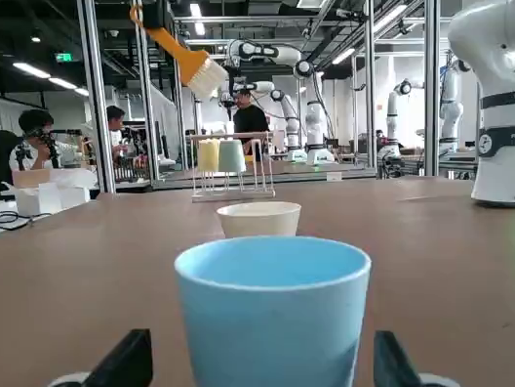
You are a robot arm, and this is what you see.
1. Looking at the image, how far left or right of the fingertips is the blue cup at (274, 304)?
Right 0.2in.
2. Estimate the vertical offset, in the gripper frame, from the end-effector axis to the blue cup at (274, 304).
Up 1.1in.
